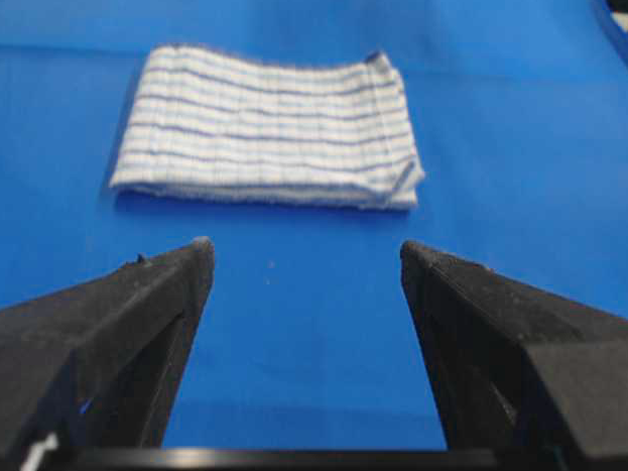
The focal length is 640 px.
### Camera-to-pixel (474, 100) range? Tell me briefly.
About 48.6 centimetres from the camera.

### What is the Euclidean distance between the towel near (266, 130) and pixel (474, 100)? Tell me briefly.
~16.8 centimetres

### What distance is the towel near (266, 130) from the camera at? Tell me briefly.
Close to 42.4 centimetres.

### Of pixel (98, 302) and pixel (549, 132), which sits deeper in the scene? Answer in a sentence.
Pixel (549, 132) is further.

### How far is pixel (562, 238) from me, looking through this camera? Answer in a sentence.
It's about 39.9 centimetres away.

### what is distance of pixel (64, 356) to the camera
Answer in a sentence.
It's about 9.0 centimetres away.

